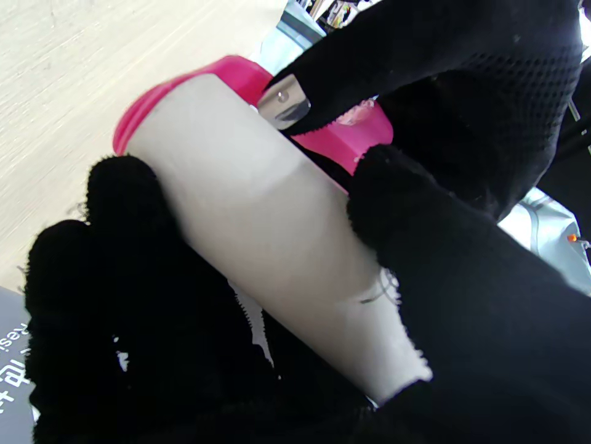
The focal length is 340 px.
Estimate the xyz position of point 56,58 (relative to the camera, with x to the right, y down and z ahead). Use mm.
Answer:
(-157, -107, 215)

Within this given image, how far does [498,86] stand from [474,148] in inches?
0.85

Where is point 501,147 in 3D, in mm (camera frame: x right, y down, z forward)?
(71, -26, 119)

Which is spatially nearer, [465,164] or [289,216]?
[289,216]

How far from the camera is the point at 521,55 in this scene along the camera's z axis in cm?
10.2

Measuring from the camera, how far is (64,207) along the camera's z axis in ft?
1.09

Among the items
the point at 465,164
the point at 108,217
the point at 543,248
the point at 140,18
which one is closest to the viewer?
the point at 108,217

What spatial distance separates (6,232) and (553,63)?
355 millimetres

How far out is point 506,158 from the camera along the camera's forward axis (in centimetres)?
12.0

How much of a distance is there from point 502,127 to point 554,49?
2.5 centimetres

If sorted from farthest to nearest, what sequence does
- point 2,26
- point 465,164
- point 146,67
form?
point 146,67, point 2,26, point 465,164

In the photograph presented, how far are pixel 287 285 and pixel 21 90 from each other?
22.7 centimetres

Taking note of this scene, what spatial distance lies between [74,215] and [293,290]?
1.233 feet

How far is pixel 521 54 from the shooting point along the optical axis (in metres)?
0.10

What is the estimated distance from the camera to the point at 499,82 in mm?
110

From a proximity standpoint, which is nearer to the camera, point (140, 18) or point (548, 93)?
point (548, 93)

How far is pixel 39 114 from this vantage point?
228 mm

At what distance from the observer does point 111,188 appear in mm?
74

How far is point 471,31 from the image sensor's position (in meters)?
0.09

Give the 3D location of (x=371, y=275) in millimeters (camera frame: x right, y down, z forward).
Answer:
(18, 13, 79)

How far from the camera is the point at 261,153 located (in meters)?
0.08

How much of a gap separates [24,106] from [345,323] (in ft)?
0.81
